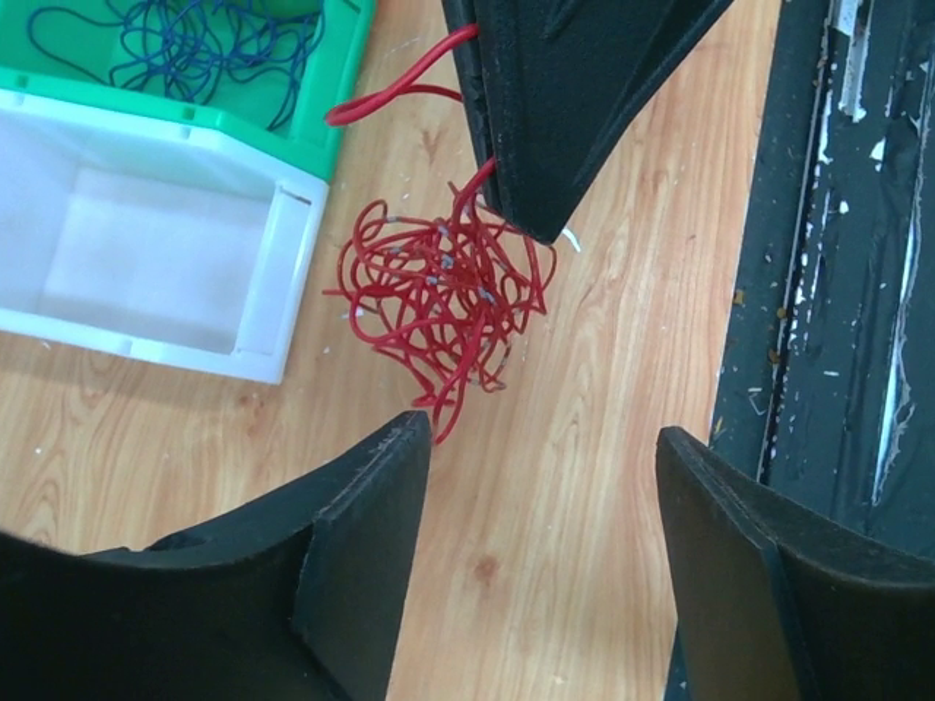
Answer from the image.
fingertip-to-white bin located at x=279, y=279 lateral offset:
left 150 mm
sideways offset of the black rail located at x=864, y=292 from fingertips:
right 194 mm
lens-to-white bin located at x=279, y=279 distance:
350 mm
tool tip to the black rail located at x=864, y=292 along axis:
200 mm
